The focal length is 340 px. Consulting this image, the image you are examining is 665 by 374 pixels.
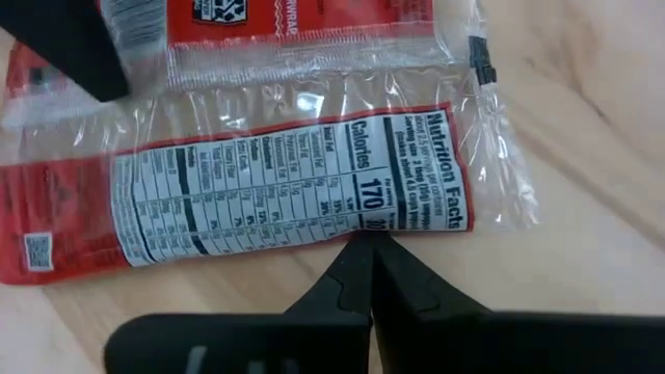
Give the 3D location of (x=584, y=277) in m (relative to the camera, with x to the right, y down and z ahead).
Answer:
(0.075, 0.027, 0.101)

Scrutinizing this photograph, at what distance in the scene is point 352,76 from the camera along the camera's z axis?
10.9 cm

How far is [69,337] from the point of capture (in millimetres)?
121

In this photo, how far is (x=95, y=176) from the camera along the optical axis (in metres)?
0.112

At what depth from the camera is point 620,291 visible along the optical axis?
0.325 feet

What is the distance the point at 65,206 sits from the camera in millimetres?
113

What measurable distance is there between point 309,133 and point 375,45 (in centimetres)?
3.6

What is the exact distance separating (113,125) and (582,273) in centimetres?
15.8

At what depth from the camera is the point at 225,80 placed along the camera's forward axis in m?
0.111

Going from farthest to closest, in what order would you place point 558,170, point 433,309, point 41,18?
1. point 558,170
2. point 41,18
3. point 433,309

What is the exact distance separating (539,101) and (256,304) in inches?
4.68

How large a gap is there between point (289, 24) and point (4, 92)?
0.338ft

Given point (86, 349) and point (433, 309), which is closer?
point (433, 309)

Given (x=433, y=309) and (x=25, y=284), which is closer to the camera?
(x=433, y=309)

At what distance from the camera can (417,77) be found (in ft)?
0.355

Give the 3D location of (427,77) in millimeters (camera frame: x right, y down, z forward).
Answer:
(29, -36, 108)

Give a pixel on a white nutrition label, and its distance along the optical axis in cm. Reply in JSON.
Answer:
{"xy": [301, 197], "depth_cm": 10.5}

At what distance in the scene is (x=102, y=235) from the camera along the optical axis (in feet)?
0.363
